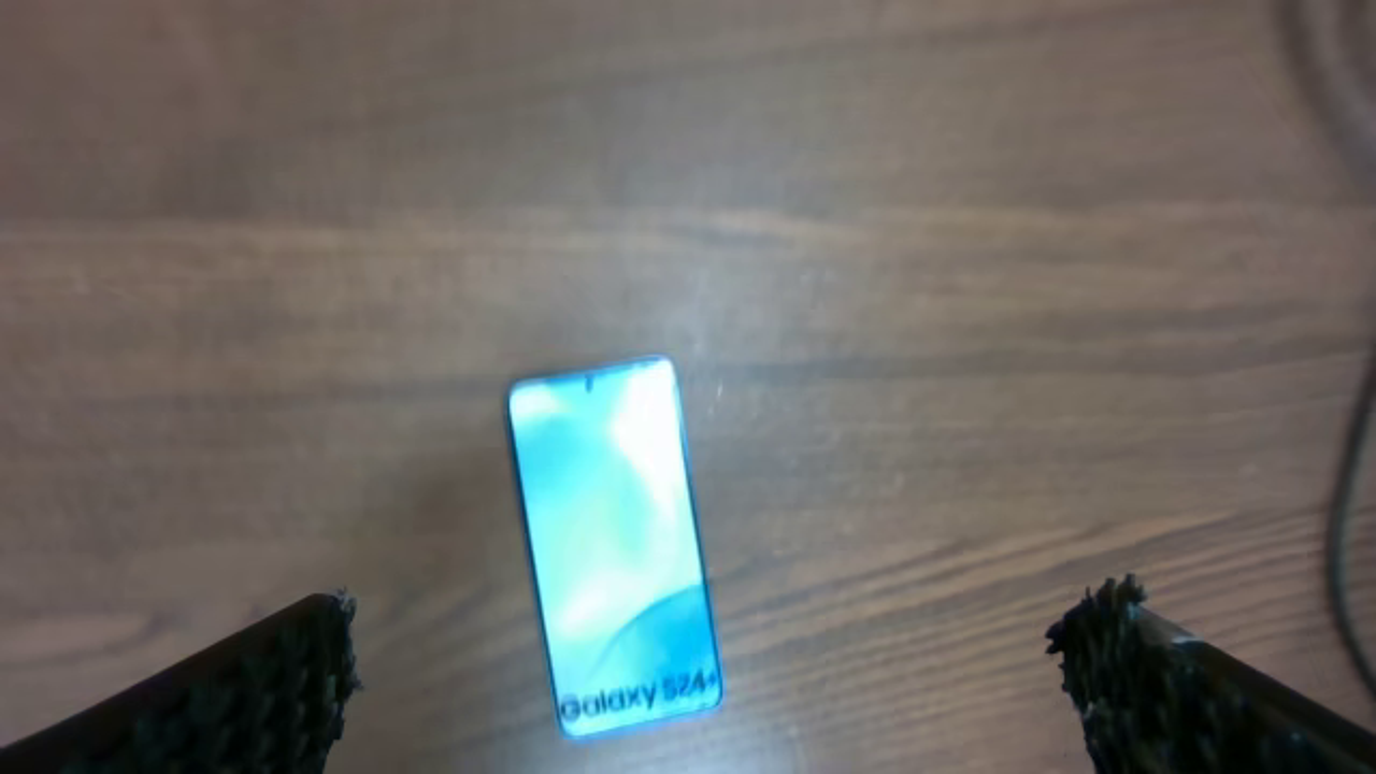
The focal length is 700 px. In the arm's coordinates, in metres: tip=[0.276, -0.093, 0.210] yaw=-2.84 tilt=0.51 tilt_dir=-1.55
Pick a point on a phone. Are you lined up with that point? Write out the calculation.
Phone: at (598, 443)
Going straight down, the gripper lands at: (610, 482)
Gap right in the image ~ -0.005 m
Gap up in the image ~ 0.017 m
Image right, in the arm's axes = (cos(yaw), sin(yaw)) = (cos(-2.84), sin(-2.84)) = (-0.955, -0.297)
Image up, in the arm's axes = (-sin(yaw), cos(yaw)) = (0.297, -0.955)
Move = gap right * image right + gap up * image up = -0.005 * (-0.955, -0.297) + 0.017 * (0.297, -0.955) = (0.010, -0.015) m
Goal = tip + move = (0.276, -0.093) + (0.010, -0.015) = (0.286, -0.108) m
Distance to move = sqrt(0.010**2 + (-0.015)**2) = 0.018 m
Lined up (within 0.02 m)? 0.018 < 0.02, so yes
